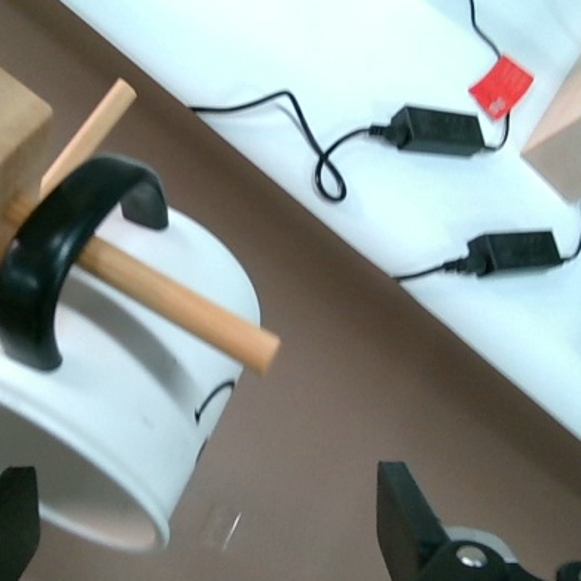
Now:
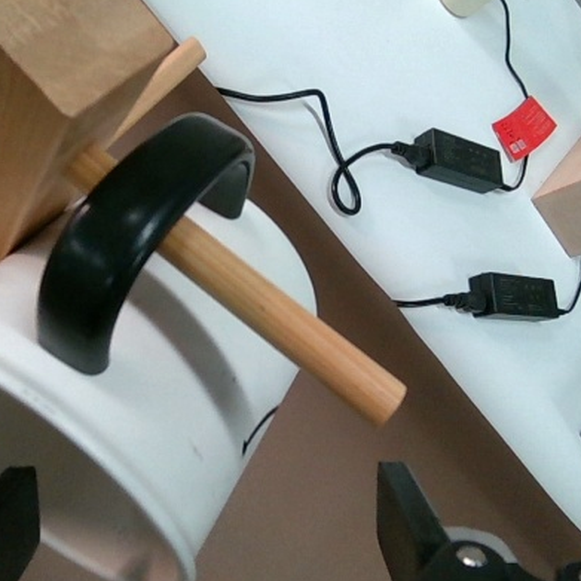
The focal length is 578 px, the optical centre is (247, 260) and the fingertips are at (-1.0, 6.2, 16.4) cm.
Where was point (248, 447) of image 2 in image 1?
[202, 417]
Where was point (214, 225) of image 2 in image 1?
[143, 237]
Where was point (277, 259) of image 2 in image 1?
[206, 257]
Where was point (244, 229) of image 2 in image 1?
[172, 237]
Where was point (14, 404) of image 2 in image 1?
out of view
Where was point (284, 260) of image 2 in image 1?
[213, 257]
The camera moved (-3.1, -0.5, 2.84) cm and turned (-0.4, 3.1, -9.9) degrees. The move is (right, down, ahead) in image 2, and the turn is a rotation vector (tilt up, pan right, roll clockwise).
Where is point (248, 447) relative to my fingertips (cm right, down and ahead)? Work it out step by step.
Same point in image 1: (202, 417)
Lens distortion: small
Without the rotation = (202, 417) rotated by (0.4, -3.1, 9.9) degrees = (144, 401)
Disparity in x = 144 - 248 = -104 px
Pixels from centre = 144 - 247 = -103 px
Depth = (focal length * move right - pixels from centre * move ahead) / disparity = (578 * (-3.1) - (-103) * 2.84) / (-104) = (-1791.8 - (-292.52)) / (-104) = -1499.28 / (-104) = 14.4 cm
Right of the camera = (x - centre x) * depth / focal length = (248 - 247) * 14.4 / 578 = 0.0 cm
Down from the camera = (y - centre y) * depth / focal length = (447 - 260) * 14.4 / 578 = 4.7 cm
Offset = (right, down, depth) - fingertips = (0.0, 4.7, 14.4) - (-1.0, 6.2, 16.4) = (1.0, -1.5, -2.0) cm
Would closing now pinch that exact spot? maybe
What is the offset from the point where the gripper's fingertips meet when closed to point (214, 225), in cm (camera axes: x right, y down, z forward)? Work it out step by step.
Same point in image 1: (143, 237)
Lens distortion: small
Without the rotation = (143, 237) rotated by (0.4, -3.1, 9.9) degrees = (116, 212)
Disparity in x = 116 - 214 = -98 px
Pixels from centre = 116 - 247 = -131 px
Depth = (focal length * move right - pixels from centre * move ahead) / disparity = (578 * (-3.1) - (-131) * 2.84) / (-98) = (-1791.8 - (-372.04)) / (-98) = -1419.76 / (-98) = 14.5 cm
Right of the camera = (x - centre x) * depth / focal length = (214 - 247) * 14.5 / 578 = -0.8 cm
Down from the camera = (y - centre y) * depth / focal length = (225 - 260) * 14.5 / 578 = -0.9 cm
Offset = (right, down, depth) - fingertips = (-0.8, -0.9, 14.5) - (-1.0, 6.2, 16.4) = (0.2, -7.1, -1.9) cm
Would closing now pinch that exact spot? no
